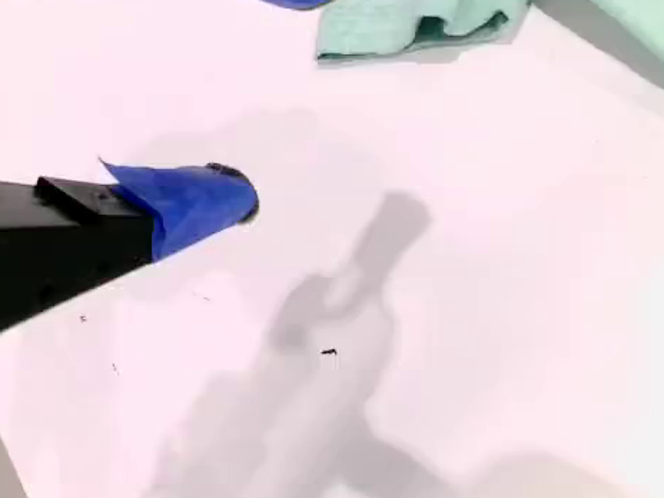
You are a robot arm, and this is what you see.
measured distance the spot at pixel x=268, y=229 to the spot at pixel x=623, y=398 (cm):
11.2
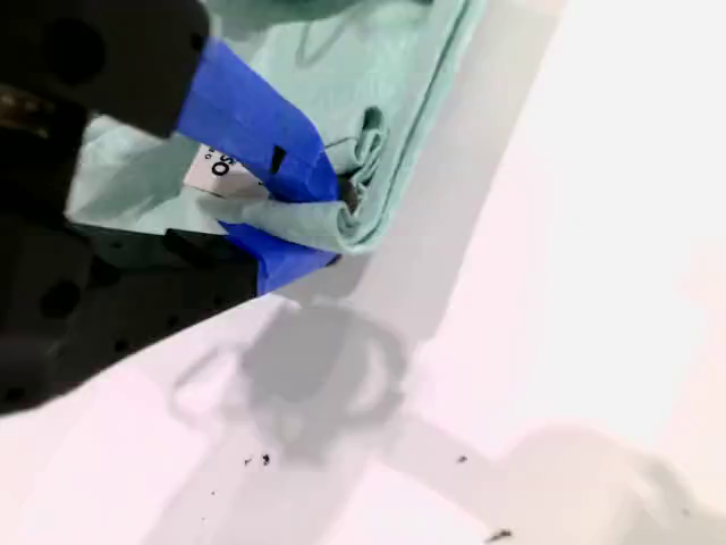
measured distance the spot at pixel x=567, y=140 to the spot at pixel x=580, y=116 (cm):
0.7
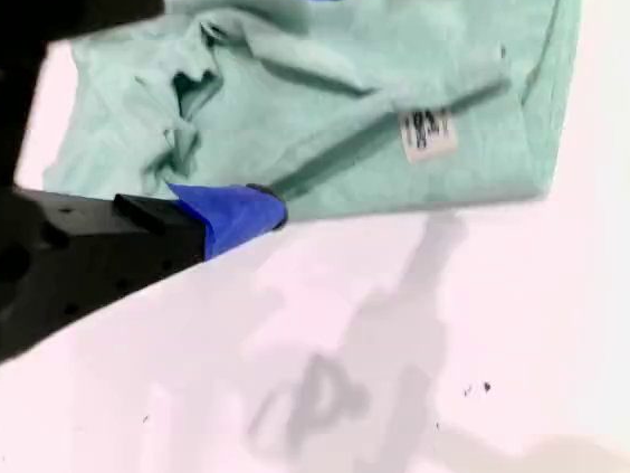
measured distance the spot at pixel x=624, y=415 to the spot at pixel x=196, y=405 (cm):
19.0
